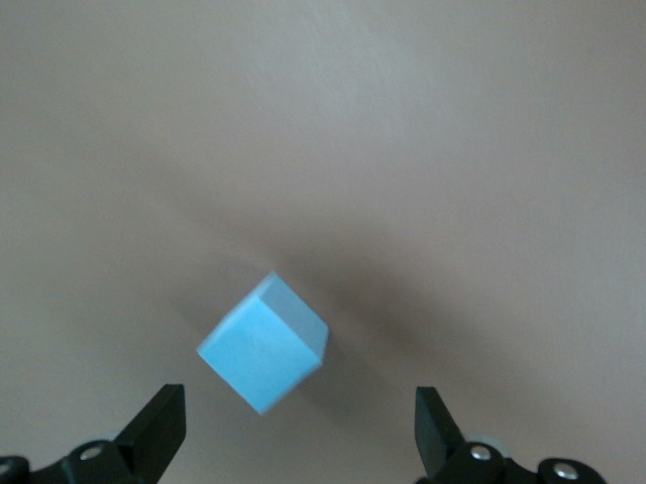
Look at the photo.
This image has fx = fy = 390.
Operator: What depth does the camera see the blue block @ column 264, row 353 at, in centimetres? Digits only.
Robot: 22
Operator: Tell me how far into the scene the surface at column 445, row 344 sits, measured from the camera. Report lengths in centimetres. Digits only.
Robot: 31
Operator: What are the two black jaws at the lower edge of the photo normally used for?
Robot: They are normally used for gripping and picking up objects.
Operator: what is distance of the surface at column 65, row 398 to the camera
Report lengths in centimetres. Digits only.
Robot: 36
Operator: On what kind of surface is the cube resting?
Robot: The cube is resting on a plain, greyish-beige surface.
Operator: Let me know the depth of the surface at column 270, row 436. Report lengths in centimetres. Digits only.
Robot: 35
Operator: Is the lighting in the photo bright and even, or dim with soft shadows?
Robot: The lighting is rather dim, with soft, blurred shadows falling across the surface.
